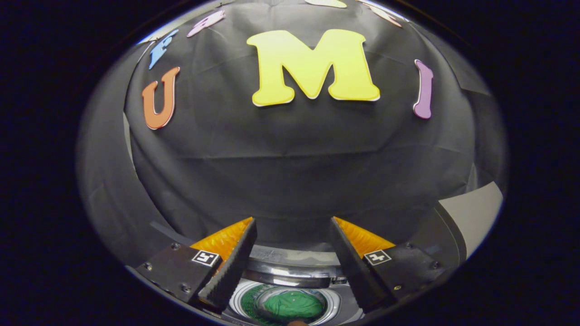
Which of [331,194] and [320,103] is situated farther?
[331,194]

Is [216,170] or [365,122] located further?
[216,170]

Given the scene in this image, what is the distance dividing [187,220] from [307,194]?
791mm

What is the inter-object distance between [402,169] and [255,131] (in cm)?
53.1

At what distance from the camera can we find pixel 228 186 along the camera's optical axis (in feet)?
1.789

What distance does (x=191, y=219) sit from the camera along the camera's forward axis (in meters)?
0.703

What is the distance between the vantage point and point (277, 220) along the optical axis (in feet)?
1.990

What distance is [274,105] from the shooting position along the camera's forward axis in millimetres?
379

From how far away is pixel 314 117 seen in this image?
0.386 metres

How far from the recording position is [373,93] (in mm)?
321

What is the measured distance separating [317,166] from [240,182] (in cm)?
28.7

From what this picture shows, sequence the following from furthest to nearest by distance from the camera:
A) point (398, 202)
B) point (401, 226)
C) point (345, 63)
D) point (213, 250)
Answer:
point (401, 226)
point (398, 202)
point (345, 63)
point (213, 250)

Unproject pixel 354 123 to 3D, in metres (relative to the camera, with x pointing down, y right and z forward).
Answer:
(-0.150, 0.174, 0.383)

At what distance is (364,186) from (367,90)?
36.4cm

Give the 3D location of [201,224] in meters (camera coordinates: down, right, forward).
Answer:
(0.390, -0.559, 0.718)

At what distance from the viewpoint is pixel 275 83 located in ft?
1.117

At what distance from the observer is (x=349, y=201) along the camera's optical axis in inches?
20.57
